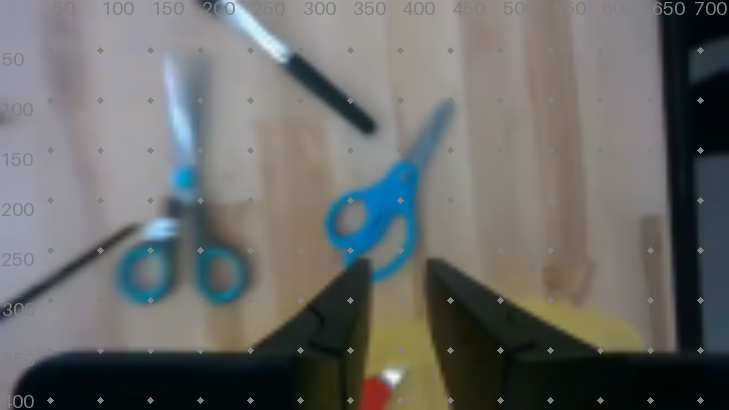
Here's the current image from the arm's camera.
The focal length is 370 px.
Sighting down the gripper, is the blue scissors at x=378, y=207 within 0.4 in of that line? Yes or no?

No

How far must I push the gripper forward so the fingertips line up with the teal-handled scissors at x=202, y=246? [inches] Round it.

4 in

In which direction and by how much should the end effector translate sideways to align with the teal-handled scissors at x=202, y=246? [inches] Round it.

Left by 4 in

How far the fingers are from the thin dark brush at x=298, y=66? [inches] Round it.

6 in

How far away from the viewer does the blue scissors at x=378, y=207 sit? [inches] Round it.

9 in

